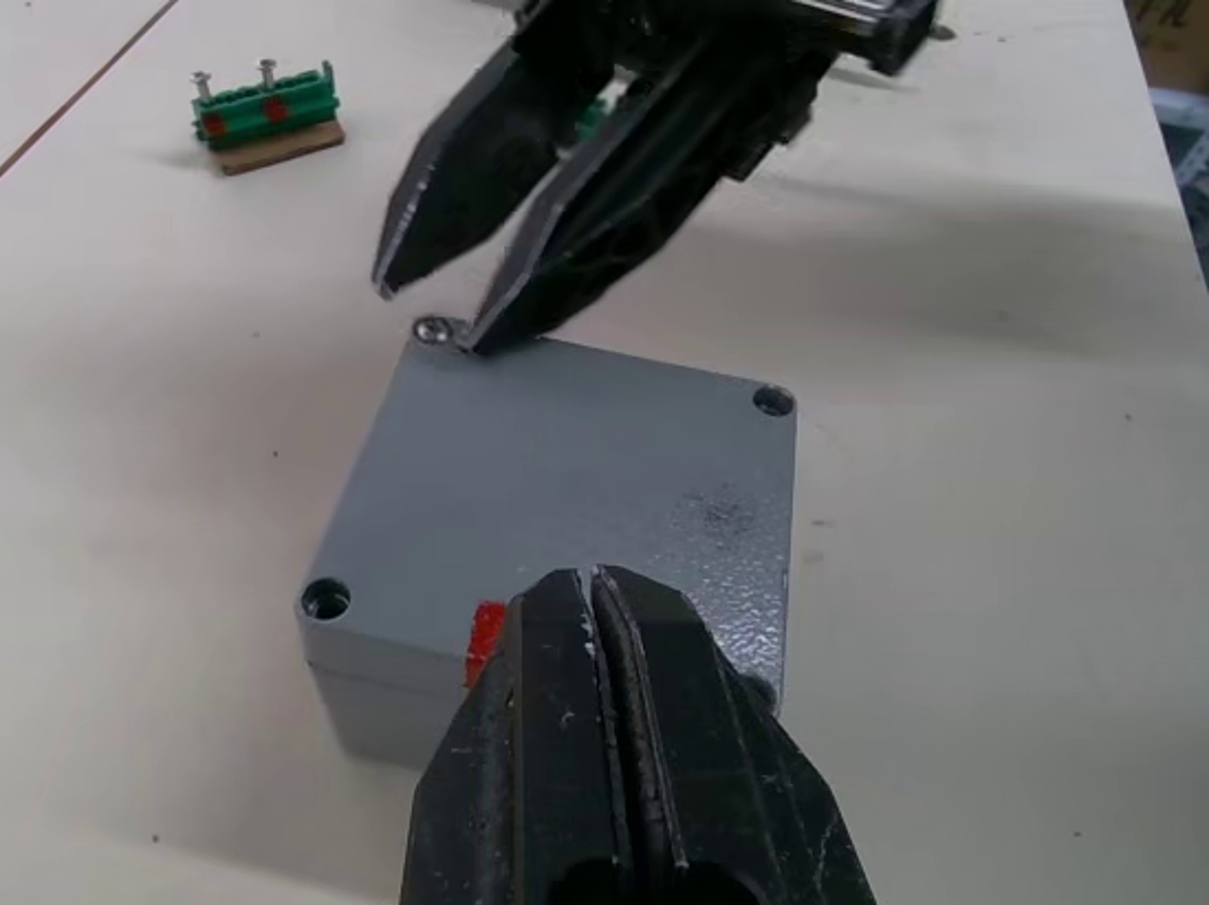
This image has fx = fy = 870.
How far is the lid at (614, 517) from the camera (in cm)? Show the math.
Real size ≈ 7.4 cm
Edge pixels: (335, 511), (789, 522)
Size in pixels = √((789 − 335)² + (522 − 511)²) = 454 px
Depth = focal length × real size / size in pixels = 870 × 7.4 / 454 = 14.2 cm
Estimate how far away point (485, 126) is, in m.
0.17
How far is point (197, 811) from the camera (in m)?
0.17
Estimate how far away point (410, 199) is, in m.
0.17
